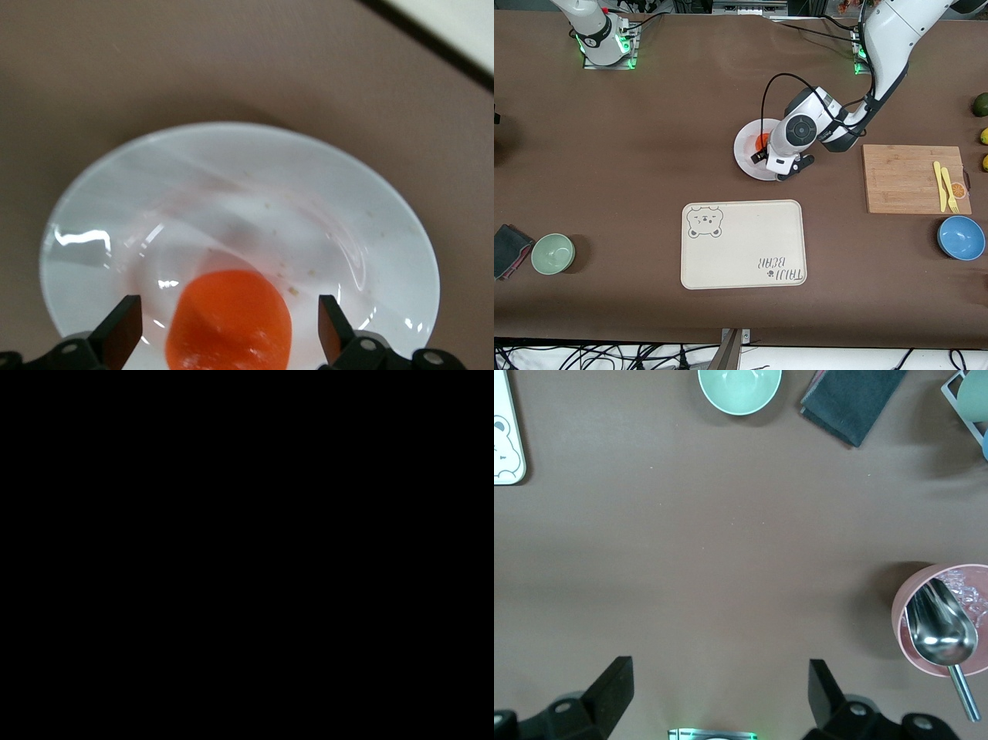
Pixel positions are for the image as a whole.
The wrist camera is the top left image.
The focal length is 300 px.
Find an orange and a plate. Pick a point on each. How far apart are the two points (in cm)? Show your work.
Orange: at (229, 324), depth ≈ 15.9 cm
Plate: at (231, 185), depth ≈ 16.6 cm
Difference across the image ≈ 7.4 cm
Depth difference = 16.6 − 15.9 = 0.7 cm
Straight-line distance = √(difference across the image² + depth difference²) = √(7.4² + 0.7²) = 7.4 cm
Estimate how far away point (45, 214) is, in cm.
19.1
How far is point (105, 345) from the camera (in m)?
0.12
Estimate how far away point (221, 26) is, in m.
0.14
